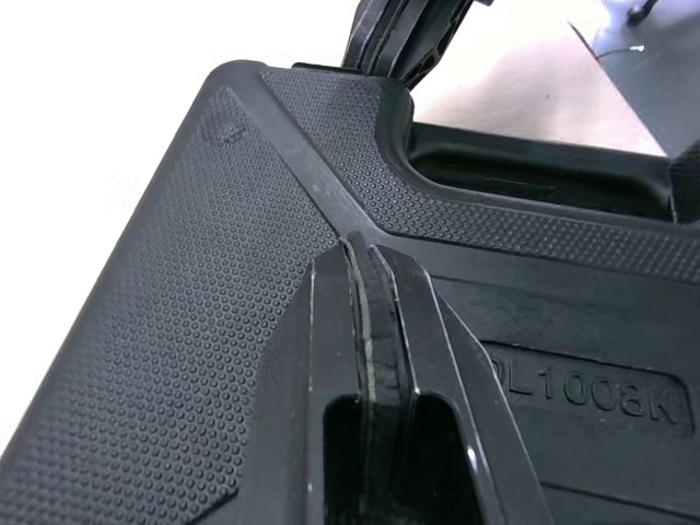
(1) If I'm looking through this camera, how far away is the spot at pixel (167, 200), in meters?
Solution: It's about 0.132 m away.
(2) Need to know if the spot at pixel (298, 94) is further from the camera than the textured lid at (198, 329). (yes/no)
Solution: yes
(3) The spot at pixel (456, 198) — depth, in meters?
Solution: The camera is 0.122 m from the spot at pixel (456, 198).
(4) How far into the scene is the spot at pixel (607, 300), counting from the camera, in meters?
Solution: 0.108 m from the camera.
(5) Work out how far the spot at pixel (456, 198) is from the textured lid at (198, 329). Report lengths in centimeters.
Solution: Looks like 7.8 cm.
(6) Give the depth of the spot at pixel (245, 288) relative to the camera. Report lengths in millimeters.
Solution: Approximately 112 mm.
